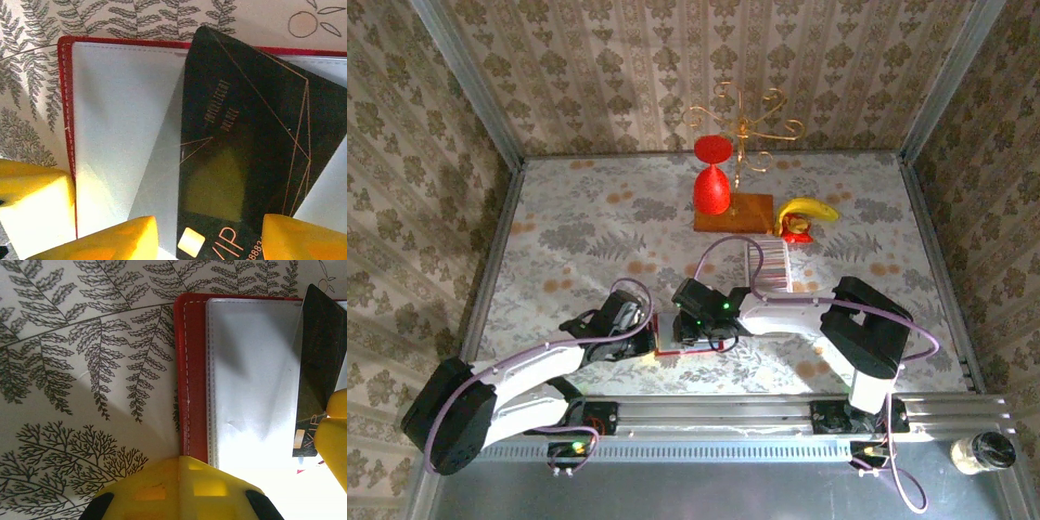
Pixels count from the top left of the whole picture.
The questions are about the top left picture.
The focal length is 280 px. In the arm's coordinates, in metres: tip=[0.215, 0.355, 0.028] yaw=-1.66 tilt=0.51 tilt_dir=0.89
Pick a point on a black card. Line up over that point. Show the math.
Black card: pixel (261, 132)
Spot straight below the gripper: (218, 219)
Gap right in the picture ~ 0.016 m
Gap up in the picture ~ 0.035 m
Picture right, in the arm's axes = (cos(yaw), sin(yaw)) = (cos(-1.66), sin(-1.66)) = (-0.089, -0.996)
Picture up, in the arm's axes = (-sin(yaw), cos(yaw)) = (0.996, -0.089)
Move = gap right * picture right + gap up * picture up = 0.016 * (-0.089, -0.996) + 0.035 * (0.996, -0.089) = (0.033, -0.019) m
New position = tip + move = (0.215, 0.355) + (0.033, -0.019) = (0.248, 0.336) m
Distance to move = sqrt(0.033**2 + (-0.019)**2) = 0.038 m
Lined up already (within 0.02 m)? 0.038 >= 0.02, so no
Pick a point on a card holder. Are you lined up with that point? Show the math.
Card holder: pixel (113, 97)
Spot straight below the gripper: (218, 219)
Gap right in the picture ~ -0.042 m
Gap up in the picture ~ 0.044 m
Picture right, in the arm's axes = (cos(yaw), sin(yaw)) = (cos(-1.66), sin(-1.66)) = (-0.089, -0.996)
Picture up, in the arm's axes = (-sin(yaw), cos(yaw)) = (0.996, -0.089)
Move = gap right * picture right + gap up * picture up = -0.042 * (-0.089, -0.996) + 0.044 * (0.996, -0.089) = (0.048, 0.038) m
New position = tip + move = (0.215, 0.355) + (0.048, 0.038) = (0.263, 0.393) m
Distance to move = sqrt(0.048**2 + 0.038**2) = 0.061 m
Lined up (within 0.02 m)? 0.061 >= 0.02, so no
